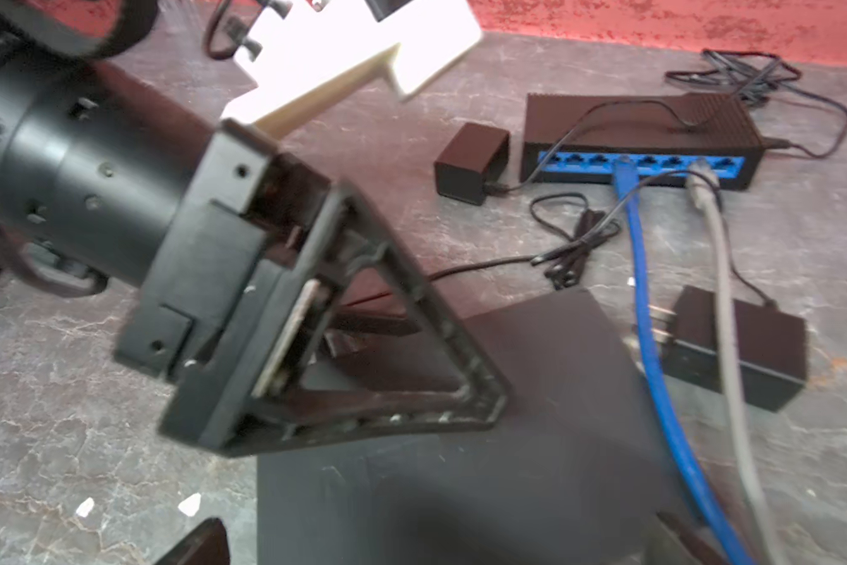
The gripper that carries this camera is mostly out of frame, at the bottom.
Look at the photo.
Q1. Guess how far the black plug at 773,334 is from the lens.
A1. ~0.182 m

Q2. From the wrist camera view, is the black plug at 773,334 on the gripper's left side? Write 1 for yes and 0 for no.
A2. 0

